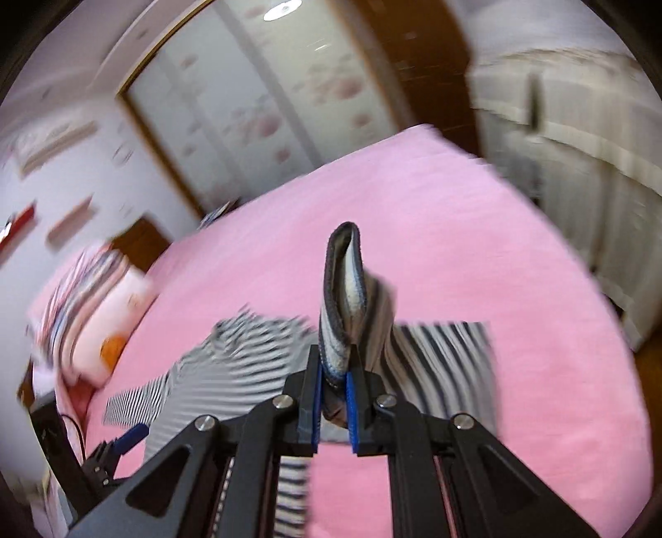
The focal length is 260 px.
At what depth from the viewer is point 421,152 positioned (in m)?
0.768

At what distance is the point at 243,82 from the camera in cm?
144.6

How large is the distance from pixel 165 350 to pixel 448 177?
3.095 ft

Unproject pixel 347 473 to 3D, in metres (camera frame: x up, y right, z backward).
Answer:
(-0.210, 0.017, -0.221)

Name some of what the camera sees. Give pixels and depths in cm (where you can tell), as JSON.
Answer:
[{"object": "wardrobe", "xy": [257, 95], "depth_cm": 153.6}, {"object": "cuff", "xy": [343, 298]}, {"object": "pillows", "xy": [95, 306]}]

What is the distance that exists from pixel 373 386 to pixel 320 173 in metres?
1.271

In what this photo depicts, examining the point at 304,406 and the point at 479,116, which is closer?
the point at 304,406

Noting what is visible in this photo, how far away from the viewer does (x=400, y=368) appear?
28.6 centimetres

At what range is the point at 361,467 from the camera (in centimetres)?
22.1

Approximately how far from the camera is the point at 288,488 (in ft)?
0.746

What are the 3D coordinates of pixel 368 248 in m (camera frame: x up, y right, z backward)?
(0.072, 0.073, -0.505)

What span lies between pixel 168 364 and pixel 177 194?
2.223m

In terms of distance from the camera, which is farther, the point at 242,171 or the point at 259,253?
the point at 242,171

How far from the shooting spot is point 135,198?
1634 mm

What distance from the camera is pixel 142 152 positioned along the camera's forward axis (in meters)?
1.690

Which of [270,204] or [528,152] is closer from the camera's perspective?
[528,152]

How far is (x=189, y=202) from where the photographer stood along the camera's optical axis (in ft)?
7.300

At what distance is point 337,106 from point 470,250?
1794 mm
